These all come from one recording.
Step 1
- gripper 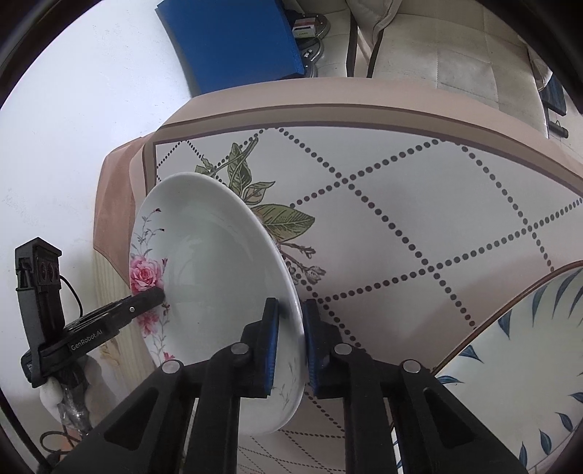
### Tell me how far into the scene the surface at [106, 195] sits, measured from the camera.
Seen from the camera, the surface at [106, 195] lies at a depth of 31.9 centimeters.

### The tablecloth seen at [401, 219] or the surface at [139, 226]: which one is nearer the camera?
For the tablecloth seen at [401, 219] versus the surface at [139, 226], closer to the camera is the tablecloth seen at [401, 219].

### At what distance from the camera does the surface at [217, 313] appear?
Seen from the camera, the surface at [217, 313] lies at a depth of 15.7 centimeters.

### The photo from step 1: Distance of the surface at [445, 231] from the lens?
The z-distance from the camera to the surface at [445, 231] is 8.7 centimeters.

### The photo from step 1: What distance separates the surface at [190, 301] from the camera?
The range from the camera to the surface at [190, 301] is 17.2 centimeters.

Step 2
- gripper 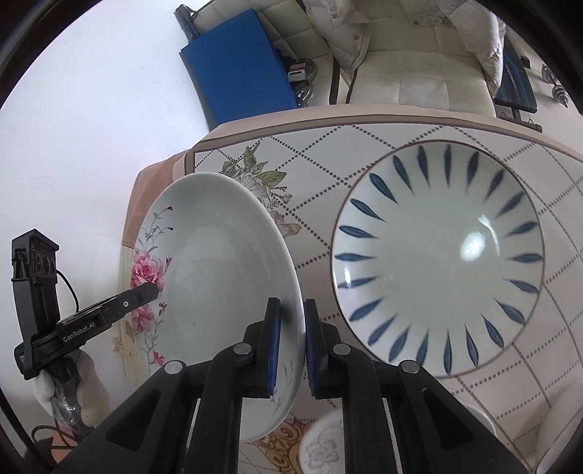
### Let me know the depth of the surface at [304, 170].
As far as I can tell, the surface at [304, 170] is 22.7 centimeters from the camera.

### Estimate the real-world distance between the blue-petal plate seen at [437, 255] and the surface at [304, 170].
Measured in 3D, the distance from the blue-petal plate seen at [437, 255] to the surface at [304, 170] is 15.4 centimeters.

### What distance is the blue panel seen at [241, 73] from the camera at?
The estimated depth of the blue panel seen at [241, 73] from the camera is 53.8 centimeters.

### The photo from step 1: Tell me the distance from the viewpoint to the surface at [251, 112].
The distance from the camera to the surface at [251, 112] is 13.8 centimeters.

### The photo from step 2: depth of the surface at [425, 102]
The range from the camera to the surface at [425, 102] is 39.7 centimeters.

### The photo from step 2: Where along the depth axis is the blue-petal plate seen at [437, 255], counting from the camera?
The blue-petal plate seen at [437, 255] lies at roughly 15.3 centimeters from the camera.

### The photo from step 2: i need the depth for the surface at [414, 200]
Seen from the camera, the surface at [414, 200] lies at a depth of 16.5 centimeters.

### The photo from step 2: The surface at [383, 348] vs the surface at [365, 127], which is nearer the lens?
Between the surface at [383, 348] and the surface at [365, 127], the one more in the foreground is the surface at [383, 348].

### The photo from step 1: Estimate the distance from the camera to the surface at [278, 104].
Relative to the camera, the surface at [278, 104] sits at a depth of 12.8 centimeters.

